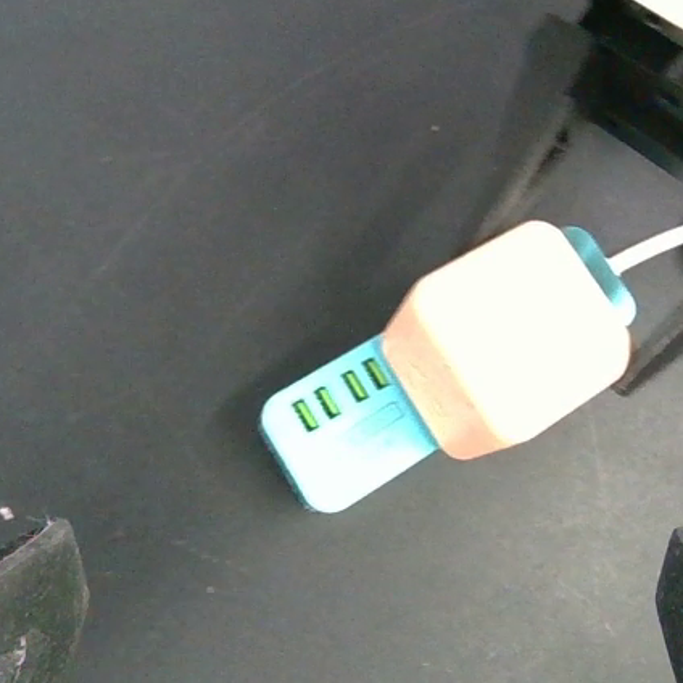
> Should you shift left or right to be lined up with the tan block at (508, 335)? Tell me briefly.
The tan block at (508, 335)? right.
